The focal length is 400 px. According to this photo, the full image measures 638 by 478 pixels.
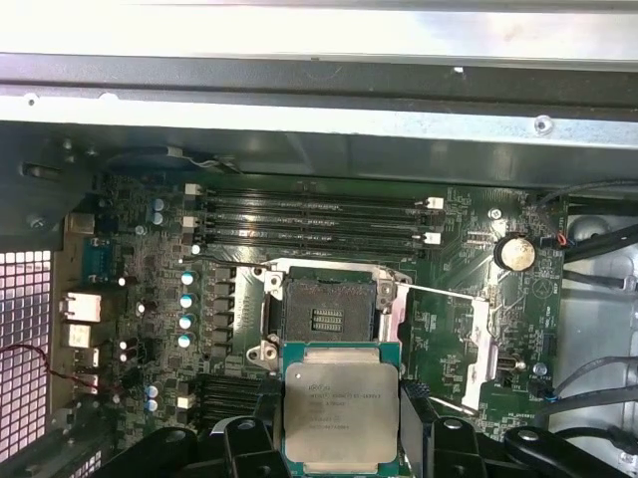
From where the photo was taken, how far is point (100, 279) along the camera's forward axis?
263mm

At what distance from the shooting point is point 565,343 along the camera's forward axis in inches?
10.11

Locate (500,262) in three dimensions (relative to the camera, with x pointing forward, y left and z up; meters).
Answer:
(0.244, -0.113, -0.012)

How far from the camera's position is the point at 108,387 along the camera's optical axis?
0.262 metres

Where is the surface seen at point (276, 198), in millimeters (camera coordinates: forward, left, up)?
(256, 27, 29)

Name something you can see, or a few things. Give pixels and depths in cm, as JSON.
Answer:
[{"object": "cpu", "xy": [340, 413], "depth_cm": 14.3}, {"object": "open socket", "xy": [327, 315], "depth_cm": 25.3}]

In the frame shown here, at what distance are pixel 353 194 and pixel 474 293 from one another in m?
0.098

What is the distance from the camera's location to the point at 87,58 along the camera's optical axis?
108mm

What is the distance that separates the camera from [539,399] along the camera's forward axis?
246 mm

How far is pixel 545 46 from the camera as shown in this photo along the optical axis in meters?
0.255

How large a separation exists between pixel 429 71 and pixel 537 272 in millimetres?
191

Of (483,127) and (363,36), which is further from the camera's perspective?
(363,36)

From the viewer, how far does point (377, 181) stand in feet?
0.817

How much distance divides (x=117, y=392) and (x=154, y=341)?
0.040 metres

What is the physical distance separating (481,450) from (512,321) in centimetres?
16.4

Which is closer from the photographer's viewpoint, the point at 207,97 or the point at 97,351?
the point at 207,97

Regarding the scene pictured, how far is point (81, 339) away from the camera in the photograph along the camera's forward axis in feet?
0.796

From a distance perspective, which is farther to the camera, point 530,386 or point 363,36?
point 363,36
